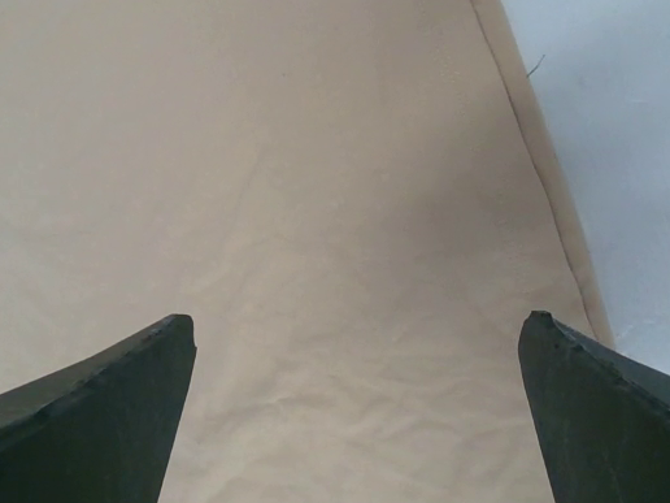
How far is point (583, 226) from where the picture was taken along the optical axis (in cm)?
22.5

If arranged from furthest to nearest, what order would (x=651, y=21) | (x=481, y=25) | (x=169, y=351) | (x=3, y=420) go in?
(x=481, y=25) > (x=651, y=21) > (x=169, y=351) > (x=3, y=420)

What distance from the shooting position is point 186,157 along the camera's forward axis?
1.079 feet

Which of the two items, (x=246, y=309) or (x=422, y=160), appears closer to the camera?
(x=422, y=160)

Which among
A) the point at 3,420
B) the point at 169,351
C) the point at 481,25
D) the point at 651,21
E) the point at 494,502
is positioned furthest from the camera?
the point at 494,502

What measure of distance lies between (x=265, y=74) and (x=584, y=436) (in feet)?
0.79

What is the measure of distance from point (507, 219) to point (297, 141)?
0.373 feet

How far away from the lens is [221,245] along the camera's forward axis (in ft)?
1.07

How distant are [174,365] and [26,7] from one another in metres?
0.35

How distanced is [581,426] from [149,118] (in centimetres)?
30.4

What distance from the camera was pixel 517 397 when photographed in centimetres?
25.0

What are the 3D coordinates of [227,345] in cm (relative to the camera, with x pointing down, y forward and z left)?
(5.5, 33.4, 6.4)

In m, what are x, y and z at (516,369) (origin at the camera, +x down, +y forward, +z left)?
(0.053, 0.248, -0.081)

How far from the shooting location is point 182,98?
1.061ft

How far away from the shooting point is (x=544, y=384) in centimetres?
12.7

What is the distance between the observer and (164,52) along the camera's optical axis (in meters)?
0.33

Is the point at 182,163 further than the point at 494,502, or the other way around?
the point at 182,163

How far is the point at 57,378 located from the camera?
0.321 ft

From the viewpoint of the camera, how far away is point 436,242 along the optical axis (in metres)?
0.26

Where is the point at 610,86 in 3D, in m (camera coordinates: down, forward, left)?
(-0.064, 0.212, -0.107)

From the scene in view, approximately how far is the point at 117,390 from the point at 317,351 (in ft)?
0.67

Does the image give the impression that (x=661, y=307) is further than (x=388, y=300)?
No

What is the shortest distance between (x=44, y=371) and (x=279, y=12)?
323mm
